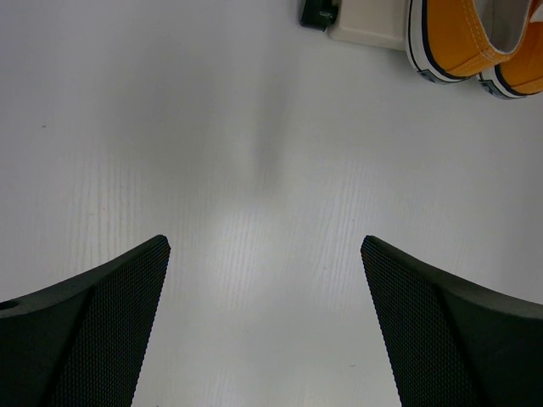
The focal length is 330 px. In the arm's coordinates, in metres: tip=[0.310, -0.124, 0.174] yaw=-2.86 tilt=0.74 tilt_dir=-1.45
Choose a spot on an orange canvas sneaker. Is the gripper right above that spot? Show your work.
Orange canvas sneaker: pixel (456, 38)
Where the gripper would land: (241, 199)
Error right in the picture: about 0.146 m
Error up in the picture: about 0.122 m
Picture right, in the arm's axes = (cos(yaw), sin(yaw)) = (cos(-2.86), sin(-2.86)) = (-0.961, -0.278)
Picture up, in the arm's axes = (-sin(yaw), cos(yaw)) = (0.278, -0.961)
Move = error right * picture right + error up * picture up = 0.146 * (-0.961, -0.278) + 0.122 * (0.278, -0.961) = (-0.106, -0.158) m
Target = tip + move = (0.310, -0.124) + (-0.106, -0.158) = (0.204, -0.282) m
Distance to move = sqrt((-0.106)^2 + (-0.158)^2) = 0.190 m
Lined up (within 0.02 m)? 0.190 >= 0.02, so no
